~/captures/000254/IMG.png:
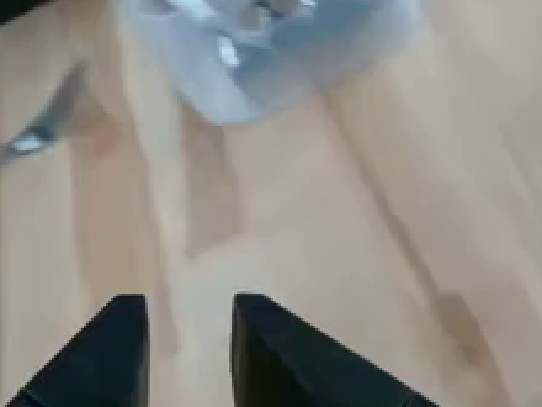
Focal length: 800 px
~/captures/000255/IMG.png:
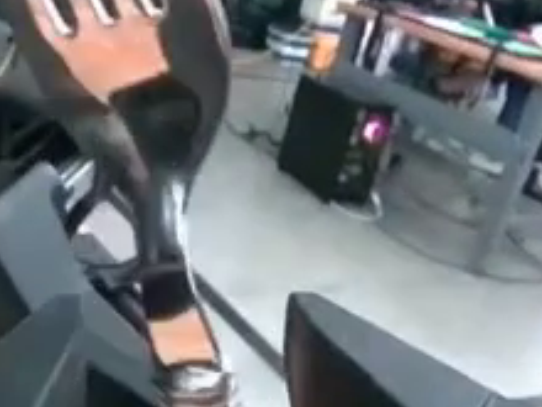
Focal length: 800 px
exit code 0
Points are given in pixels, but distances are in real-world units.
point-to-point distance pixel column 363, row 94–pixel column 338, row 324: 362.3 centimetres
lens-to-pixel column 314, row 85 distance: 377.0 centimetres
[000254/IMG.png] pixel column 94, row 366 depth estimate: 8.0 centimetres
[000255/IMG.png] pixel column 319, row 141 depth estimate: 373.1 centimetres
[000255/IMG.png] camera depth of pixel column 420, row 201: 392.5 centimetres
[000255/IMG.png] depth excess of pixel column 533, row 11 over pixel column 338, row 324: 350.3 centimetres
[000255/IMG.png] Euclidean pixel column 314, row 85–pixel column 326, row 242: 87.9 centimetres
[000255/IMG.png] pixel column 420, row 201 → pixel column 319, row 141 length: 57.6 centimetres
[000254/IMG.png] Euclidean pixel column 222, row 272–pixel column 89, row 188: 10.6 centimetres
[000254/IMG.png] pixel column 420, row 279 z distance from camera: 32.8 centimetres
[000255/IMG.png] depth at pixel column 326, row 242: 323.4 centimetres
